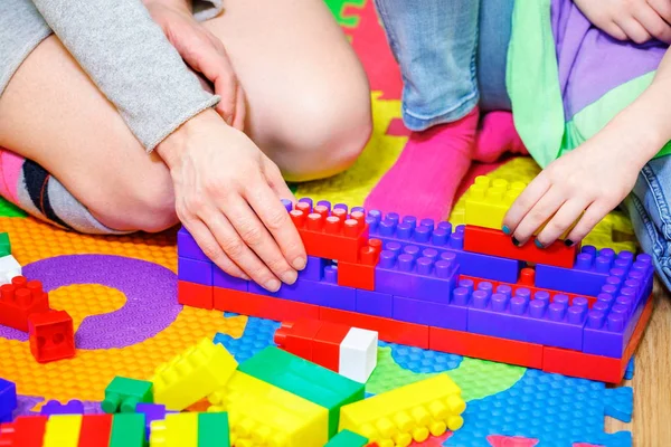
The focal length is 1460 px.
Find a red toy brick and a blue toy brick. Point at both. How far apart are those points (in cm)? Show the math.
Red toy brick: pixel (485, 348), depth ≈ 109.0 cm
Blue toy brick: pixel (526, 317), depth ≈ 106.7 cm
Difference in the image plane ≈ 3.6 cm
Depth difference = 109.0 − 106.7 = 2.3 cm
Distance = √(difference in the image plane² + depth difference²) = √(3.6² + 2.3²) = 4.3 cm
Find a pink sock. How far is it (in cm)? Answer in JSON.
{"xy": [427, 171], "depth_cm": 129.7}
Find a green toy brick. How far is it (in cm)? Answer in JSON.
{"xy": [304, 381], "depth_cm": 101.4}
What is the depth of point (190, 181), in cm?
109.1
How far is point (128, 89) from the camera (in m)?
1.115
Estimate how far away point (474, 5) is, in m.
1.252
